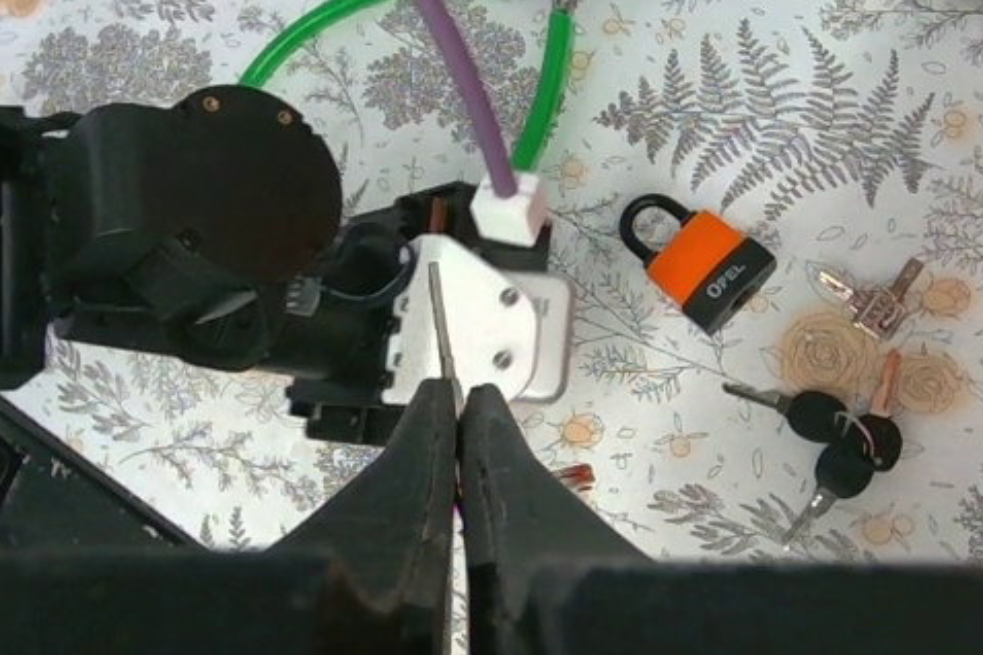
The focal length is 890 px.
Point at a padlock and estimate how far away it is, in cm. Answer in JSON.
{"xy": [712, 268], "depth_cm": 40.5}
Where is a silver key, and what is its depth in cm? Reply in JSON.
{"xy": [874, 301], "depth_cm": 40.0}
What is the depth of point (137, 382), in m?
0.521
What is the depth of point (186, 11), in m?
0.569
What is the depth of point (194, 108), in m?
0.235
